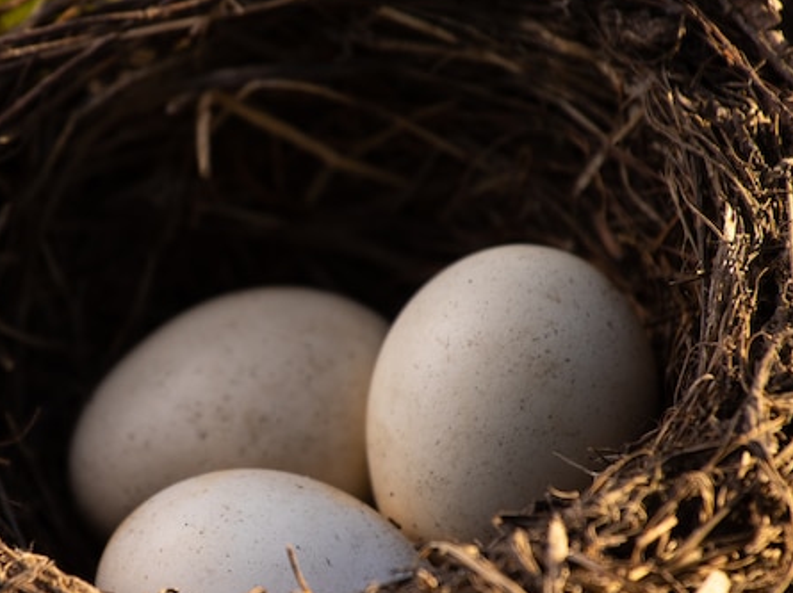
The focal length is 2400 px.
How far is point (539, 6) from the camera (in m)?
0.243
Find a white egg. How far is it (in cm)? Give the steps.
Location: (250, 544)
Opposite edges: (104, 551), (403, 536)
Span in pixels = sqrt((403 - 104)**2 + (551 - 536)**2) = 299 px
Physical span ~ 2.7 cm
Depth = focal length * physical span / span in pixels = 2400 * 2.7 / 299 = 21.7 cm
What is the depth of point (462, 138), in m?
0.260
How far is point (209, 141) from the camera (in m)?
0.264
